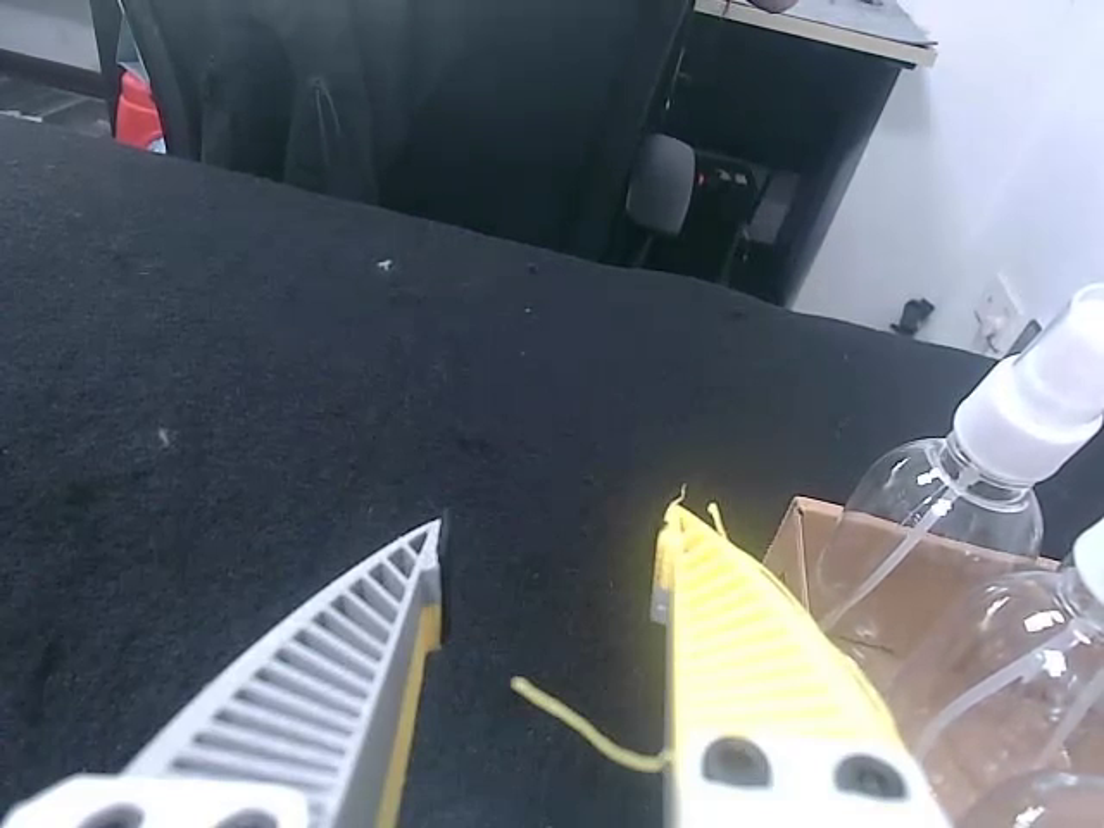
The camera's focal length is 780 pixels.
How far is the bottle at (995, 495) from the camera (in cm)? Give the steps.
Actual size ≈ 3.0 cm
Endpoints: (946, 438), (1039, 545)
Size in pixels = √((1039 - 946)² + (545 - 438)²) = 142 px
Depth = focal length × actual size / size in pixels = 780 × 3.0 / 142 = 16.5 cm
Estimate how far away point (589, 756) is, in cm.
27.3
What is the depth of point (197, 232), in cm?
49.0
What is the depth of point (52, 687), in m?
0.253
